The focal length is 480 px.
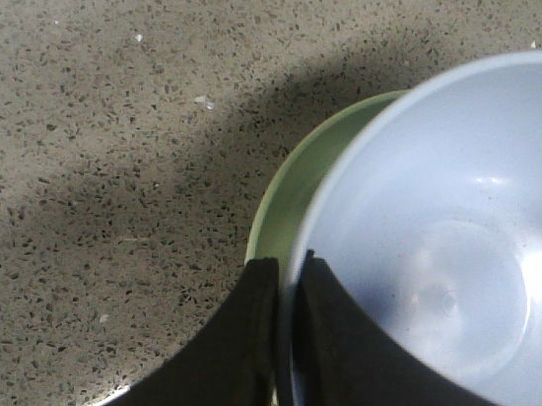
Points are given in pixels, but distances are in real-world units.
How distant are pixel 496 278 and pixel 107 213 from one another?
148mm

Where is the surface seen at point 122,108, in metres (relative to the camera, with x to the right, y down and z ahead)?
(-0.061, -0.039, 0.202)

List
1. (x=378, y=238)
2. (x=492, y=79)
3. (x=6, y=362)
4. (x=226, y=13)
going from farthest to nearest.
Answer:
(x=226, y=13), (x=6, y=362), (x=378, y=238), (x=492, y=79)

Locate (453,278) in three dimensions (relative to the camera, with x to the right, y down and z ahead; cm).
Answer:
(6.2, 2.5, 16.4)

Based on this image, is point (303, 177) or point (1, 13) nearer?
point (303, 177)

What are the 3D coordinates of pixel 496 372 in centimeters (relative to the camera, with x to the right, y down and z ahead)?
(7.5, 5.6, 16.4)

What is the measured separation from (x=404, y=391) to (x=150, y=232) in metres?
0.151

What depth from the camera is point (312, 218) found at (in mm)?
114

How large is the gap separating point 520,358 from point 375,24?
15.3cm

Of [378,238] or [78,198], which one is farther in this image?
[78,198]

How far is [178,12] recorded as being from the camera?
0.208m

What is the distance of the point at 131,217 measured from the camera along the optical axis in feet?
0.657

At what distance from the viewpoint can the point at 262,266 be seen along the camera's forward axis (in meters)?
0.115

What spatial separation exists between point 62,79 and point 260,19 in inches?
3.44

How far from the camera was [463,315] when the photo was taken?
0.164 m

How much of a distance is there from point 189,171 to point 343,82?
8.1cm

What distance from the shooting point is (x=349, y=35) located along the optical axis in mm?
221

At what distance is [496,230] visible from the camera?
165 millimetres

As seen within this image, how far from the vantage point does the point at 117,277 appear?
19.8 centimetres

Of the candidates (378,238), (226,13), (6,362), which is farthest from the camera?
(226,13)

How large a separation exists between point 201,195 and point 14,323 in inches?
3.35

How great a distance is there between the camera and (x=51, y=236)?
0.195 m
